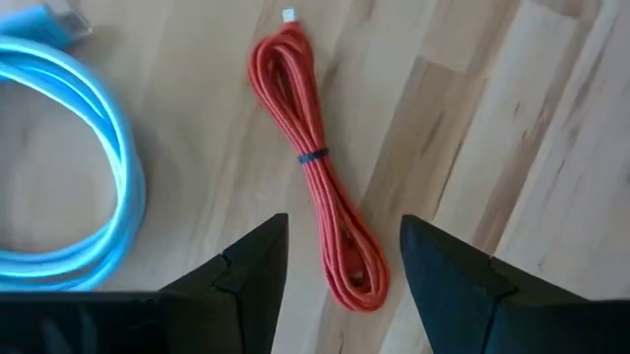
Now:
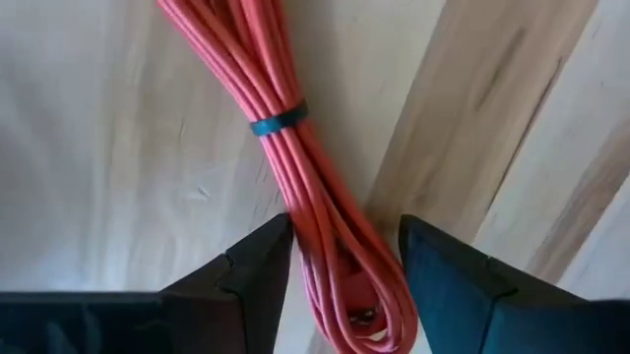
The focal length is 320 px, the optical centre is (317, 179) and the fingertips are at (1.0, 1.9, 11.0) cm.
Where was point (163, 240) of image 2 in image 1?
[241, 222]
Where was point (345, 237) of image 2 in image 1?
[347, 224]
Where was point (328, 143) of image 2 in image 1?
[336, 172]
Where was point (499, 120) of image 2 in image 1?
[432, 164]
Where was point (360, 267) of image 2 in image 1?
[355, 244]
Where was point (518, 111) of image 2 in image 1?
[441, 162]
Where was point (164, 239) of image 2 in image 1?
[242, 221]
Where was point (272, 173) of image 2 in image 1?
[307, 185]
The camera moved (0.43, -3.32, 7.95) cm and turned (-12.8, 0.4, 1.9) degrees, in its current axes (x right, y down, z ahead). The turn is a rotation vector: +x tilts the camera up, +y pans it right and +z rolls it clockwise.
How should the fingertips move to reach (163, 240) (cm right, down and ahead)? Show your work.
Match in image 1: (241, 222)
Lens distortion: small
With the camera's turn undone = (241, 222) rotated by (12.8, -0.4, -1.9) degrees = (239, 153)
Parallax in y = 153 - 240 = -87 px
Pixels from centre = 153 - 179 = -26 px
Depth = (focal length · move down - pixels from centre · move ahead) / parallax = (320 · (-3.32) - (-26) · 7.95) / (-87) = (-1062.4 - (-206.7)) / (-87) = -855.7 / (-87) = 9.8 cm
Right of the camera = (x - centre x) · depth / focal length = (163 - 317) · 9.8 / 320 = -4.7 cm
Down from the camera = (y - centre y) · depth / focal length = (240 - 179) · 9.8 / 320 = 1.9 cm
From the fingertips = (right, down, depth) - fingertips = (-4.7, 1.9, 9.8) - (1.0, 1.9, 11.0) = (-5.7, 0.0, -1.2) cm
Would the fingertips close on that exact spot? no
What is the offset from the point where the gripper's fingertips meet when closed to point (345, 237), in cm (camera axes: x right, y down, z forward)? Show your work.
Match in image 1: (347, 224)
Lens distortion: small
With the camera's turn undone = (347, 224) rotated by (12.8, -0.4, -1.9) degrees = (345, 151)
Parallax in y = 151 - 237 = -86 px
Pixels from centre = 151 - 179 = -28 px
Depth = (focal length · move down - pixels from centre · move ahead) / parallax = (320 · (-3.32) - (-28) · 7.95) / (-86) = (-1062.4 - (-222.6)) / (-86) = -839.8 / (-86) = 9.8 cm
Right of the camera = (x - centre x) · depth / focal length = (345 - 317) · 9.8 / 320 = 0.9 cm
Down from the camera = (y - centre y) · depth / focal length = (237 - 179) · 9.8 / 320 = 1.8 cm
From the fingertips = (right, down, depth) - fingertips = (0.9, 1.8, 9.8) - (1.0, 1.9, 11.0) = (-0.1, -0.1, -1.2) cm
Would the fingertips close on that exact spot? yes
